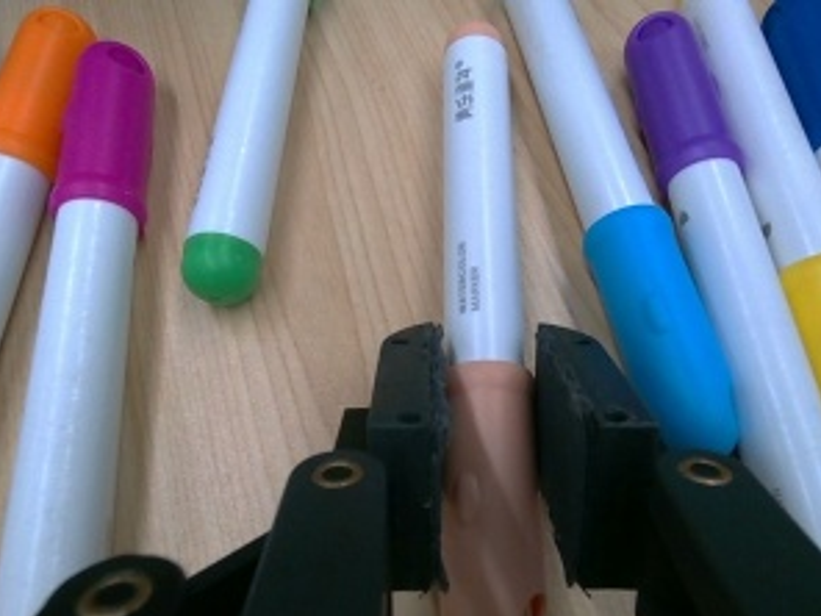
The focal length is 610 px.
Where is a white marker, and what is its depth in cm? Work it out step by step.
Position in the image: (237, 198)
Edge pixels: (211, 142), (281, 156)
Apparent span = √((281 - 211)² + (156 - 142)²) = 71 px
Actual span ≈ 1.4 cm
Distance from the camera = focal length · actual span / apparent span = 610 · 1.4 / 71 = 12.0 cm
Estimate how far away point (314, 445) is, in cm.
11.0
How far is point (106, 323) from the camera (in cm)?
10.7
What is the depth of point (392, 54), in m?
0.154
